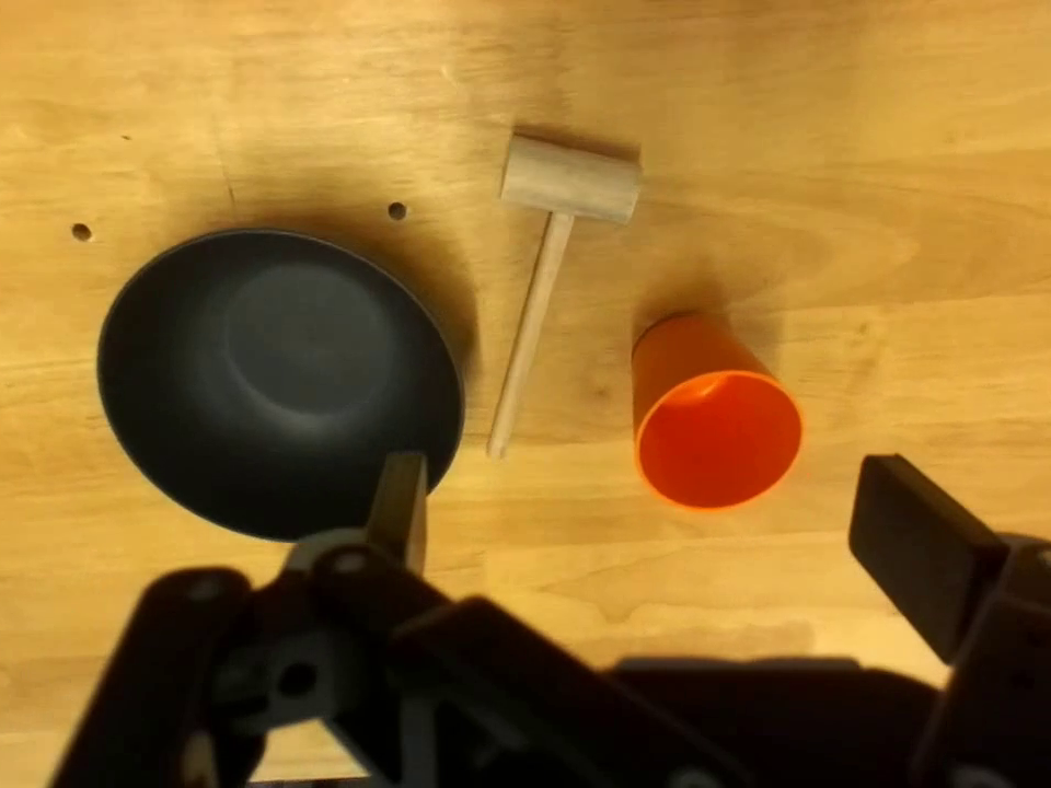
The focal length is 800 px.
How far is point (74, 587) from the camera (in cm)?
54.5
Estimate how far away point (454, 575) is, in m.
0.532
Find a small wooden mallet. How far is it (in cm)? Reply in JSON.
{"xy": [572, 181], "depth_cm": 37.4}
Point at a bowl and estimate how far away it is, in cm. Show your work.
Location: (305, 338)
Edge pixels: (128, 453), (425, 310)
Size in the image = √((425 - 128)² + (453 - 310)²) = 330 px
True size ≈ 16.5 cm
Distance = focal length × true size / size in the image = 800 × 16.5 / 330 = 40.0 cm
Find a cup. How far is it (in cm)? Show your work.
Location: (719, 439)
Edge pixels: (634, 346), (766, 490)
Size in the image = √((766 - 634)² + (490 - 346)²) = 195 px
True size ≈ 10.1 cm
Distance = focal length × true size / size in the image = 800 × 10.1 / 195 = 41.4 cm
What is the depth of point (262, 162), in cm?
40.1
